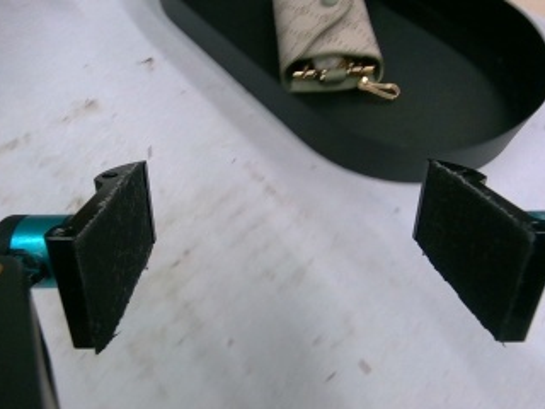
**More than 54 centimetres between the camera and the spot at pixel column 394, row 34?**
No

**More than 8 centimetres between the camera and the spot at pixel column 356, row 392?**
Yes

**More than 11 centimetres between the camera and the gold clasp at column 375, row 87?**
Yes

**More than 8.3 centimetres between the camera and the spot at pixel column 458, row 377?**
Yes

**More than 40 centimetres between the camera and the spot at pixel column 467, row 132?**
No

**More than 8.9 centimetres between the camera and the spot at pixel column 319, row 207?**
Yes

